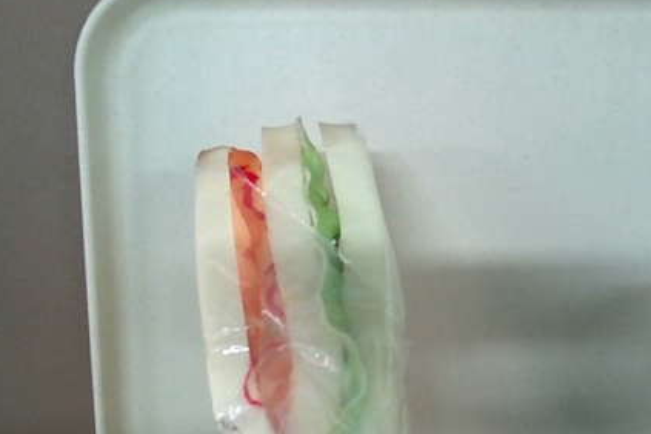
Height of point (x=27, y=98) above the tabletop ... 0.0 inches
